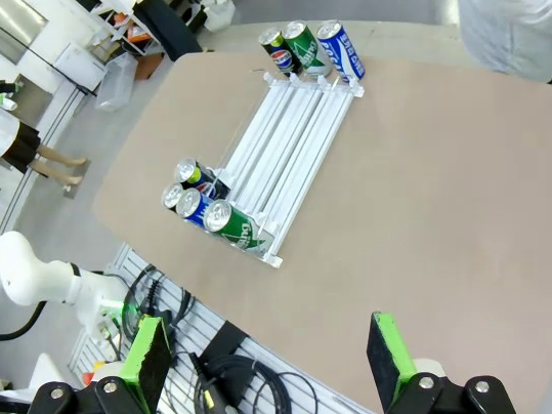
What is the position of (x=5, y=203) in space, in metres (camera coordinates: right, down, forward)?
(-3.277, -0.043, 3.698)

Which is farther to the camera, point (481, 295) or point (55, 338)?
point (55, 338)

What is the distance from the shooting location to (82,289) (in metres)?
0.893

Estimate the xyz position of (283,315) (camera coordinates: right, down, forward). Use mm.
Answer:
(12, 177, 597)

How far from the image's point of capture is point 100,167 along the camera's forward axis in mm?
3036

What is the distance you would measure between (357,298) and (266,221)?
220 mm

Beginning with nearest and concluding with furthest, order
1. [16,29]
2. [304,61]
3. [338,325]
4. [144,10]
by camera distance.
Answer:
[338,325], [304,61], [144,10], [16,29]

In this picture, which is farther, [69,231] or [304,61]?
[69,231]

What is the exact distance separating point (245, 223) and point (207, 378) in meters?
0.392

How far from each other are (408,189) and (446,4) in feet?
6.092

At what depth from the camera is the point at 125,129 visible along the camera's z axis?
3.058m

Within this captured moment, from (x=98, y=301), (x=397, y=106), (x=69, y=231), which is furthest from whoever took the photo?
(x=69, y=231)

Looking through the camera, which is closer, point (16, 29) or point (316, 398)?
point (316, 398)

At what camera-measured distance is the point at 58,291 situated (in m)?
0.823

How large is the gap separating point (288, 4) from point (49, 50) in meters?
2.978

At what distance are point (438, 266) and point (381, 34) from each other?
185.9 cm

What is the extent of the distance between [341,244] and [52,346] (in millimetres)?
2866

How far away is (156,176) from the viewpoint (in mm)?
932

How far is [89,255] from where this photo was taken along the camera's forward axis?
2.617 m

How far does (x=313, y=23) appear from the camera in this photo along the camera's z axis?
7.542ft

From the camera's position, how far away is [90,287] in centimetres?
91.8

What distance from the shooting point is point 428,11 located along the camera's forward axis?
1841mm

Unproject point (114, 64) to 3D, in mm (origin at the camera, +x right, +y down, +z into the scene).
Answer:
(-1732, -1529, 3546)
